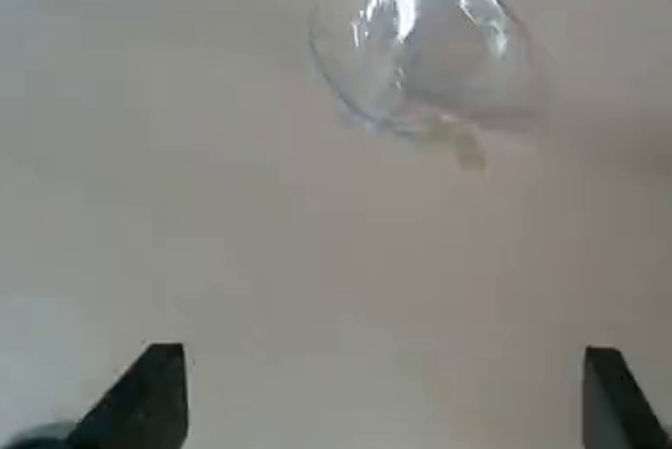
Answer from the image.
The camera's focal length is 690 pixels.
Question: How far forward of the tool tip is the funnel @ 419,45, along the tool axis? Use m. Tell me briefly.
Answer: The funnel @ 419,45: 0.264m.

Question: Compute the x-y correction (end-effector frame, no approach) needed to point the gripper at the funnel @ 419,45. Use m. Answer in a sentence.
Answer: It needs 0.000m right and 0.071m up.

